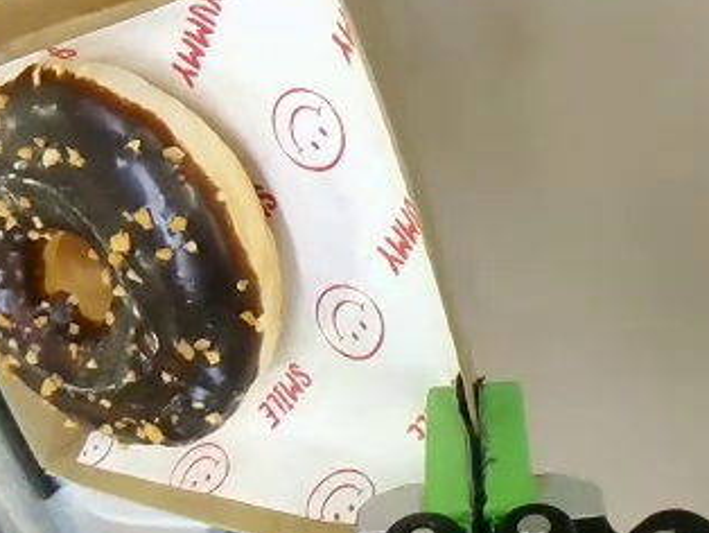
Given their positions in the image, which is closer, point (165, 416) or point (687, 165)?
point (165, 416)

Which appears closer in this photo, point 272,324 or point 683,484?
point 272,324

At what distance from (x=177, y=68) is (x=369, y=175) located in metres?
0.045

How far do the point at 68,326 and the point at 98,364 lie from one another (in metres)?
0.011

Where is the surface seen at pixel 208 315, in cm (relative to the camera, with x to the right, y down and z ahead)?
(-2.8, 0.9, 15.5)

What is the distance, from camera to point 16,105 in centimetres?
15.4

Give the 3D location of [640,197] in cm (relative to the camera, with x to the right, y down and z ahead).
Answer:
(15.6, -3.6, 42.8)

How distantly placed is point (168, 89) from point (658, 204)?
0.336 meters

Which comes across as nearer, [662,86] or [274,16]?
[274,16]

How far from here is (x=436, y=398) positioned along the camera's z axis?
14.3 cm

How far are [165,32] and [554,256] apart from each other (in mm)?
337

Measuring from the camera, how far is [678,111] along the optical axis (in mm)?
402

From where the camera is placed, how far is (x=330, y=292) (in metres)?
0.163

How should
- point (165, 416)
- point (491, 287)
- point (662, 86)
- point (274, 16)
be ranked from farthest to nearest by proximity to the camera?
1. point (491, 287)
2. point (662, 86)
3. point (165, 416)
4. point (274, 16)

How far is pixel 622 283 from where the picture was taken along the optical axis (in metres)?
0.454

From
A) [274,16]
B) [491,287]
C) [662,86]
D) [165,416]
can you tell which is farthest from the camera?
[491,287]

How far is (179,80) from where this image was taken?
0.159 meters

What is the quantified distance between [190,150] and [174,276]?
0.024 metres

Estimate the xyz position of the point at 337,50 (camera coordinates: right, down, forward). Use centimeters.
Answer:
(-0.3, -3.9, 14.5)

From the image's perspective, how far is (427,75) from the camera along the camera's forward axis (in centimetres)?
42.3

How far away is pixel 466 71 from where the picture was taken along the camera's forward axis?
41.8 cm

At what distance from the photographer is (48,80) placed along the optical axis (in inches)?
5.94

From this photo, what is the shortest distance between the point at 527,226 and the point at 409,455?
0.300 meters
